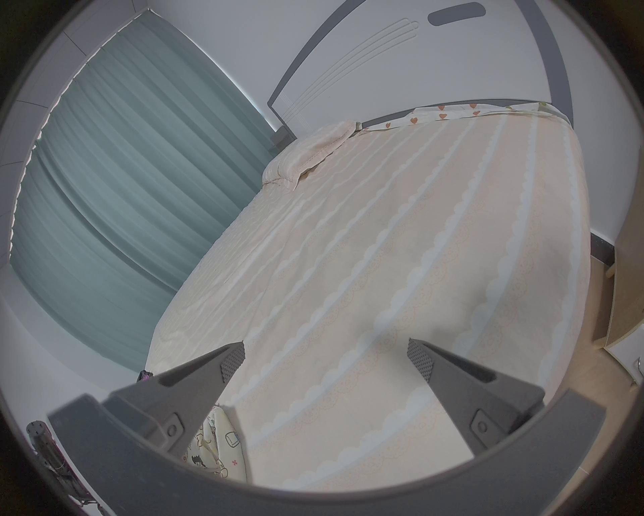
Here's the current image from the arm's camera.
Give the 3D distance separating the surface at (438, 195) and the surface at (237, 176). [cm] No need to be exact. Straight line: 157 cm.
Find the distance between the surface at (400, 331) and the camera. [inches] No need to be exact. I'd say 6 in.
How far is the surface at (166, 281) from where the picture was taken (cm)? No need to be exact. The surface at (166, 281) sits about 130 cm away.
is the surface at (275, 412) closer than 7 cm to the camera Nope.
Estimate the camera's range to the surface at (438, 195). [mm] I'd say 219 mm.
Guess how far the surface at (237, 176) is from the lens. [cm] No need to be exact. Depth: 134 cm.
